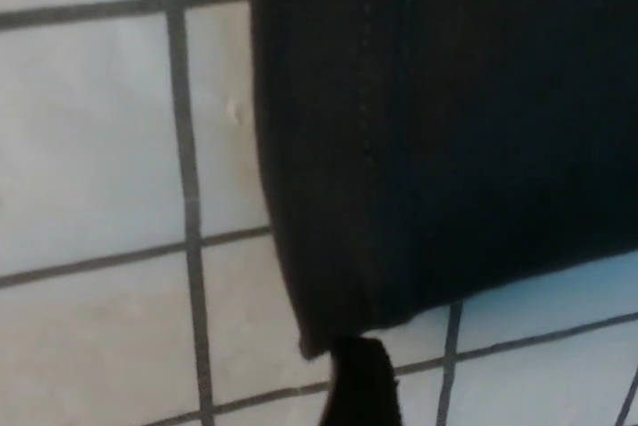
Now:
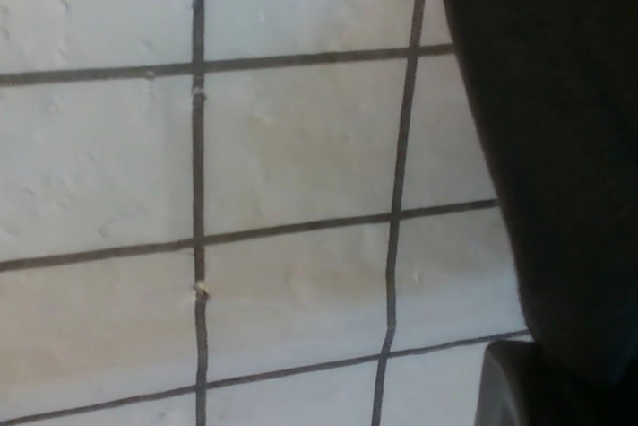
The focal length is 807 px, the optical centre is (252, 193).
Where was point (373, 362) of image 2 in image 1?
[177, 256]
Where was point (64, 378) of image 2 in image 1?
out of view
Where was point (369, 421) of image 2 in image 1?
[190, 342]
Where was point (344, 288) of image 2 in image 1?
[96, 136]
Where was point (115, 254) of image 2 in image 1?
out of view
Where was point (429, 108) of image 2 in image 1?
out of view
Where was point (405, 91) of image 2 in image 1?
out of view
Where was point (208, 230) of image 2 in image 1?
out of view
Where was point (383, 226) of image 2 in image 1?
[151, 19]
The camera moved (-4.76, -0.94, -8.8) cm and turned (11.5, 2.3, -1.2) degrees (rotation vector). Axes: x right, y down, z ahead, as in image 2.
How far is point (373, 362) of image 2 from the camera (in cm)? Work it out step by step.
Match in image 1: (177, 256)
Lens distortion: small
With the camera's turn undone = (177, 256) rotated by (-11.5, -2.3, 1.2) degrees = (138, 423)
Shift in x = 138 - 373 = -235 px
Pixels from centre = 138 - 252 = -114 px
Depth = (focal length · move right - pixels from centre · move ahead) / shift = (807 · (-4.76) - (-114) · (-8.8)) / (-235) = (-3841.32 - 1003.2) / (-235) = -4844.52 / (-235) = 20.6 cm
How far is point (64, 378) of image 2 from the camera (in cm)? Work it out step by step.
Match in image 1: out of view, so can't triangulate
Estimated depth ≈ 18.3 cm
